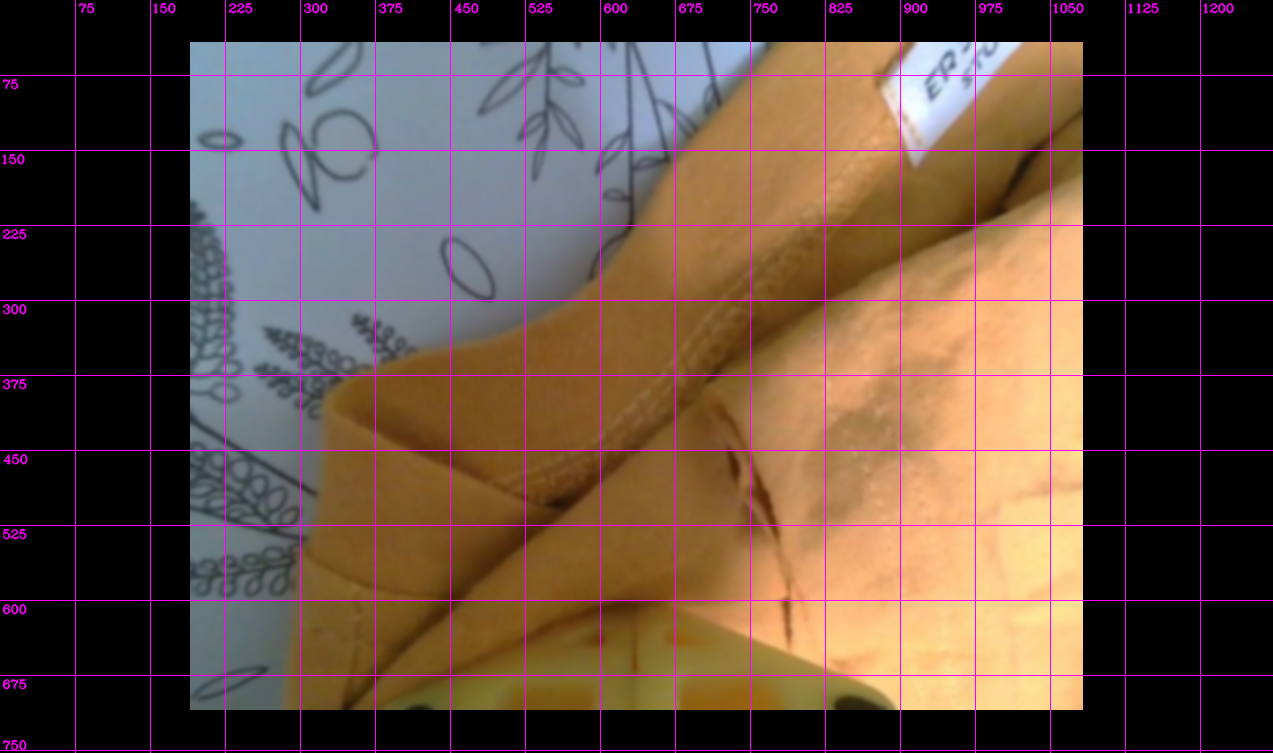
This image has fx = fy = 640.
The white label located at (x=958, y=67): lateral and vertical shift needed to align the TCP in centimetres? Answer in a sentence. Translate 4.5 cm right and 7.6 cm up.
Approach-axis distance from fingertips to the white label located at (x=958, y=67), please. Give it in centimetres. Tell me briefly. 3.0 cm ahead.
